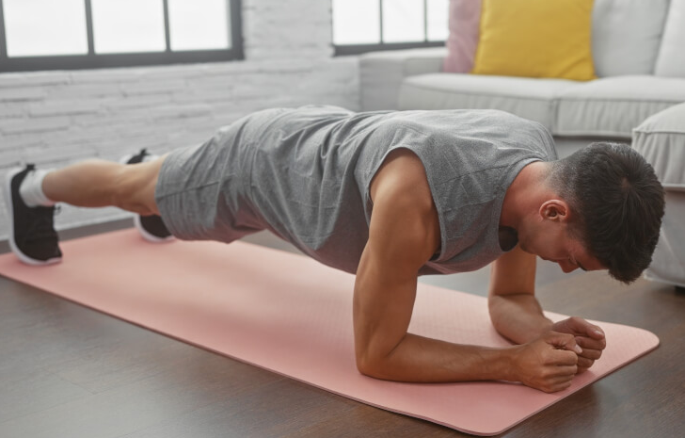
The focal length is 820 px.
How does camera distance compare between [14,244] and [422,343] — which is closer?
[422,343]

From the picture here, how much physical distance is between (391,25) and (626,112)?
6.42ft

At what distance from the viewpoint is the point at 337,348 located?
1.73 metres

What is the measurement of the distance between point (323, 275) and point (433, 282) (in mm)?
302

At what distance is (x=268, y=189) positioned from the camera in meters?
1.75

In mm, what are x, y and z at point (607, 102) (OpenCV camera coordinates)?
(862, -380, 2639)

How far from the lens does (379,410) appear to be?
1450mm

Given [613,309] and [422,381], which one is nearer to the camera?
[422,381]

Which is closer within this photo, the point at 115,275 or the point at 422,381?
the point at 422,381

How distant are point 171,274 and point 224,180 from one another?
560 mm

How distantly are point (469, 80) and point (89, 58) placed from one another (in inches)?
56.2

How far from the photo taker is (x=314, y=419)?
1.43 meters

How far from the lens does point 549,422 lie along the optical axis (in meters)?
1.39

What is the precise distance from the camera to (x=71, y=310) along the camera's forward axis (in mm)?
2046

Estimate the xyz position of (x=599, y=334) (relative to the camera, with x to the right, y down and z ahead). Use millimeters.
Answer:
(468, 211, 1483)

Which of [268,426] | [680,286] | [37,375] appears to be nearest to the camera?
[268,426]

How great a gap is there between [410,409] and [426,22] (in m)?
3.33

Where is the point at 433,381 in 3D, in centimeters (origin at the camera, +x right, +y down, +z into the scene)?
(17, 30, 151)

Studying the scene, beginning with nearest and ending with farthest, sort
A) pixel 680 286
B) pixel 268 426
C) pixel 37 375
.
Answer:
pixel 268 426
pixel 37 375
pixel 680 286

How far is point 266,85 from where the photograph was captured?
3544 millimetres

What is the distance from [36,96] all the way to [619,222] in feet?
7.29

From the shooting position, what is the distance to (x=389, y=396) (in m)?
1.48

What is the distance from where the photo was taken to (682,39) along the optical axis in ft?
9.93
